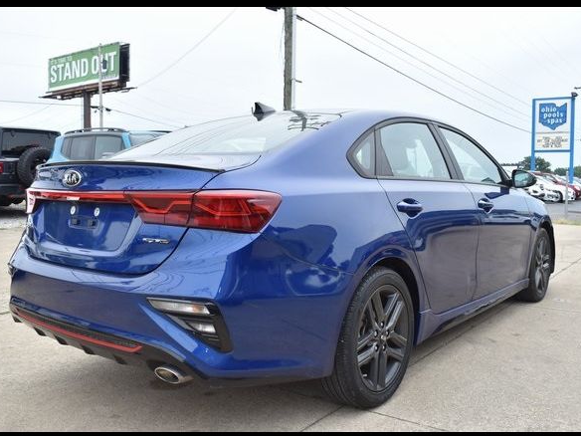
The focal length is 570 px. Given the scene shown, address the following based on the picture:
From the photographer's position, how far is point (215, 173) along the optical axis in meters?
2.33

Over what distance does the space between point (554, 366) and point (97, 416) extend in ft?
8.49

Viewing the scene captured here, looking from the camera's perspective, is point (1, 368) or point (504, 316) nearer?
point (1, 368)

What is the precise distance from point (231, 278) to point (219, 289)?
0.06 m

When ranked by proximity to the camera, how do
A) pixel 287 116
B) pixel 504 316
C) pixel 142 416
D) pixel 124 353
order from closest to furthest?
pixel 124 353 → pixel 142 416 → pixel 287 116 → pixel 504 316

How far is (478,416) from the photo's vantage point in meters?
2.72

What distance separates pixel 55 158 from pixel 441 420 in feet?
29.6

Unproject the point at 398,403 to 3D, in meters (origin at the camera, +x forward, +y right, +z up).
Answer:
(2.86, 0.54, -0.93)

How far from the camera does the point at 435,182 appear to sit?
3.41 metres

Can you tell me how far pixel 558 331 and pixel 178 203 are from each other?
3171 mm

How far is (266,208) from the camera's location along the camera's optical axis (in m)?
2.30

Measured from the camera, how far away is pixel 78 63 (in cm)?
4145

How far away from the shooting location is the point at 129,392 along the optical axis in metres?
3.03

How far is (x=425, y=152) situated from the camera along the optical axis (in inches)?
139

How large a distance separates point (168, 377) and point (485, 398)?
1638 millimetres

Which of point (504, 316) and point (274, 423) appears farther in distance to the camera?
point (504, 316)

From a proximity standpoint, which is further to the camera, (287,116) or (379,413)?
(287,116)

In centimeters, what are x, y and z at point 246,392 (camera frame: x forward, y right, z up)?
(301, -23, -92)

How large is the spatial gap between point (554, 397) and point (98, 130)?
328 inches

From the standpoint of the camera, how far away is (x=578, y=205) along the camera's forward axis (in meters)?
26.2

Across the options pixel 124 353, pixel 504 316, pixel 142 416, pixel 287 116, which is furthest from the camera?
pixel 504 316

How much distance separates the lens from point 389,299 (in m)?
2.89

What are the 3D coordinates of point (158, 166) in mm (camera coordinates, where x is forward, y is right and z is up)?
(2404, -554, 215)
